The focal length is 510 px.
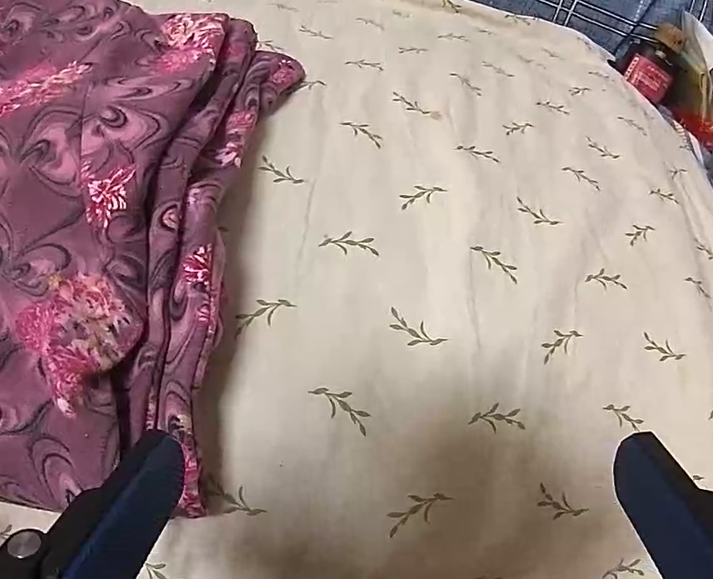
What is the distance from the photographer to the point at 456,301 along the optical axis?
0.782 ft

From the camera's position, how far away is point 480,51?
37.0cm

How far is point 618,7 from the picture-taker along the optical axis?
418mm

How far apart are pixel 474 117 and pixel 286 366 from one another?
203 millimetres

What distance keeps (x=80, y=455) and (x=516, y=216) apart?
0.786ft

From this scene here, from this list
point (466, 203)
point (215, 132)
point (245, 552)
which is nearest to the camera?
point (245, 552)

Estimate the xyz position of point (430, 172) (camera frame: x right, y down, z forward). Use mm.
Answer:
(40, -65, 276)

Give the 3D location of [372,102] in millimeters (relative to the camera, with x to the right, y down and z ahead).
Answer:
(9, -116, 302)

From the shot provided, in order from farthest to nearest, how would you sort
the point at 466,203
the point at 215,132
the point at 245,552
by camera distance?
the point at 466,203 → the point at 215,132 → the point at 245,552

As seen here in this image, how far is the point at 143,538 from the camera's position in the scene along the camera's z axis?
83 mm

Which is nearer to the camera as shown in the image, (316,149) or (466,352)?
(466,352)

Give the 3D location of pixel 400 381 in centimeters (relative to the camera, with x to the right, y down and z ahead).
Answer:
(1.8, 4.0, 21.6)

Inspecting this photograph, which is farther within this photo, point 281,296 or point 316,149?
point 316,149

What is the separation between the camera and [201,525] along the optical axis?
7.07 inches

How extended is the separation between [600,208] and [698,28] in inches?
11.52

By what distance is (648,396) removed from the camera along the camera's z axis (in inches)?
8.85

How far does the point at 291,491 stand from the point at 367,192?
0.153m

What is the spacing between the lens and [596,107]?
35.1 centimetres

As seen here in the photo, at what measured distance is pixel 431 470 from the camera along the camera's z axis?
0.201 m

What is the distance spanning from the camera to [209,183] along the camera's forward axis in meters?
0.204

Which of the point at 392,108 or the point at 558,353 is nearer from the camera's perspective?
the point at 558,353

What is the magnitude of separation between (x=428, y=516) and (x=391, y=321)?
8.7cm

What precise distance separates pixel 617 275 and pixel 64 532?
0.277 metres
